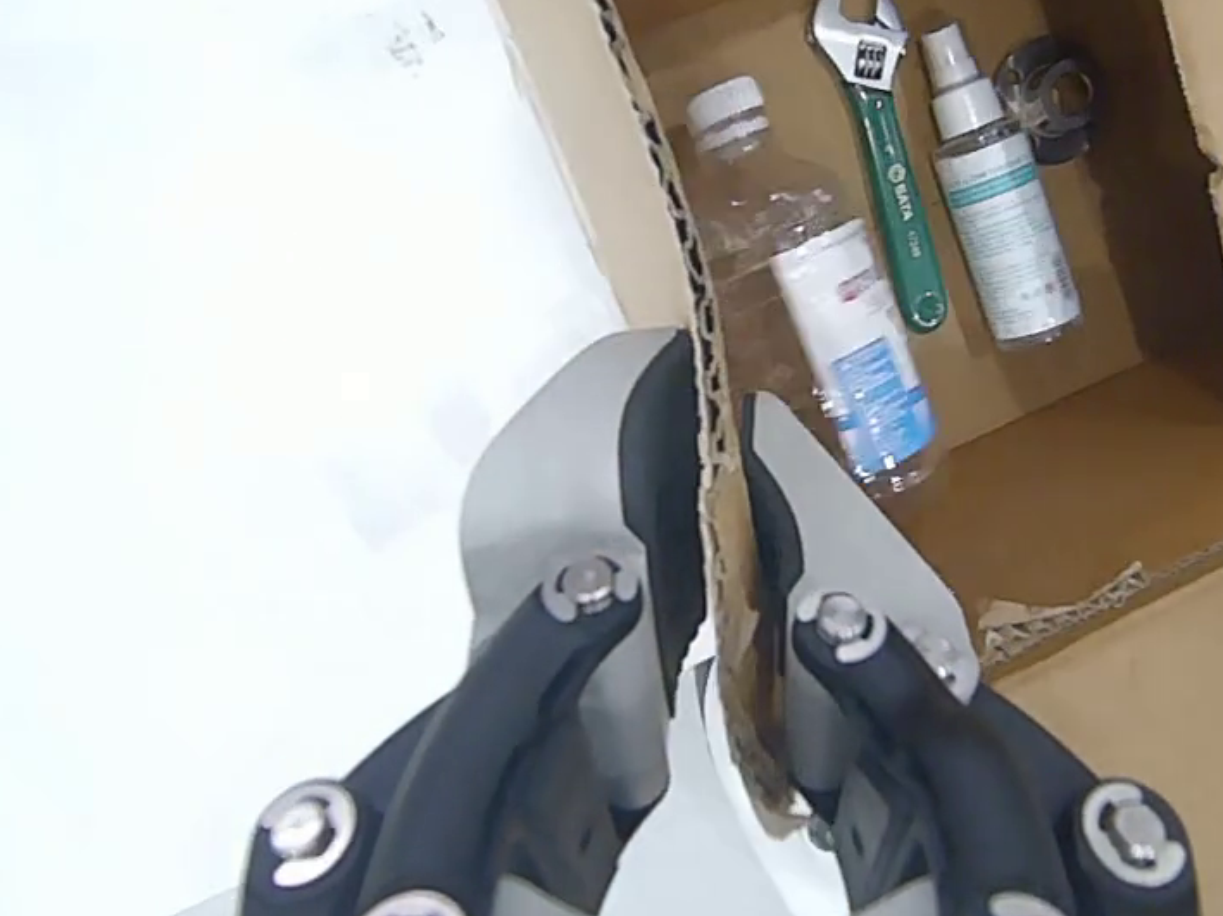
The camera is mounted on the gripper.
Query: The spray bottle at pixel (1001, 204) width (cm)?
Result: It's about 3.9 centimeters across.
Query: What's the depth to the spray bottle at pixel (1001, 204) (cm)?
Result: The depth is 33.0 centimeters.
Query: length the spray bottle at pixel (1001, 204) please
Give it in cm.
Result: Somewhere around 13.4 centimeters.
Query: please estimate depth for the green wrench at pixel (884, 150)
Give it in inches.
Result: The depth is 13.2 inches.
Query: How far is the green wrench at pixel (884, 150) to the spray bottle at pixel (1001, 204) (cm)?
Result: 5.2 centimeters or so.
